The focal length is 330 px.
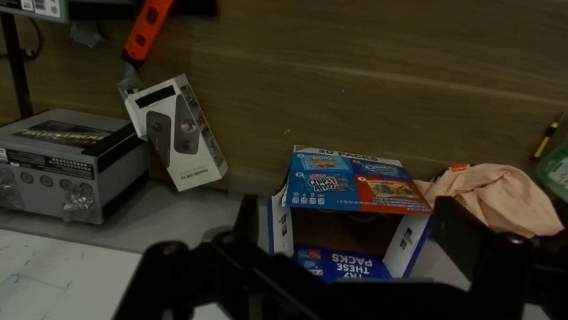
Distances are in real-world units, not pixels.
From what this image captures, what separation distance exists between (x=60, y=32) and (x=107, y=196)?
0.35 meters

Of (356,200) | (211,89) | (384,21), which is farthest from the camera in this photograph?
(211,89)

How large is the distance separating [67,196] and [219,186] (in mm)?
315

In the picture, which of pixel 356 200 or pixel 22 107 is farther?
pixel 22 107

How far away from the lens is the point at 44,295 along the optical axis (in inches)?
18.93

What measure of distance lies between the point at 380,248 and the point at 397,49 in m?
0.40

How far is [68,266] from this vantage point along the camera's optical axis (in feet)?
1.76

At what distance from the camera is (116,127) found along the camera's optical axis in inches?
26.65

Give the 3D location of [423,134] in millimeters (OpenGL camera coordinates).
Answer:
(289, 59, -683)

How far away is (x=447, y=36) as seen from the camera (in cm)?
60.2

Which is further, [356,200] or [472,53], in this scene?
[472,53]

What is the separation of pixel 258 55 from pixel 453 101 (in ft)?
1.31

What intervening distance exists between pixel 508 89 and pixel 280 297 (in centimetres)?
71.2

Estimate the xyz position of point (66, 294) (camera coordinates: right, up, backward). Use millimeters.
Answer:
(-328, -197, -489)

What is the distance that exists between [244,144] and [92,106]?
348 millimetres

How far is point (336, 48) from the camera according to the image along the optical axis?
0.63 m

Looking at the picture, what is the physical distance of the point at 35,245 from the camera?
0.56 meters

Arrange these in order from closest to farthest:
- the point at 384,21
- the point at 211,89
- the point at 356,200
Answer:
the point at 356,200
the point at 384,21
the point at 211,89

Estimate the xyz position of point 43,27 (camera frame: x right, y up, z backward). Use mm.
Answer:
(-489, 272, -660)

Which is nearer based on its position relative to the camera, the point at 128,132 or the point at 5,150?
the point at 5,150

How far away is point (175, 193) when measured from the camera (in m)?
0.77

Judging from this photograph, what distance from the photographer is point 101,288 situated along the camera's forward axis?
1.667 feet

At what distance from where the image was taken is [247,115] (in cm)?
70.7
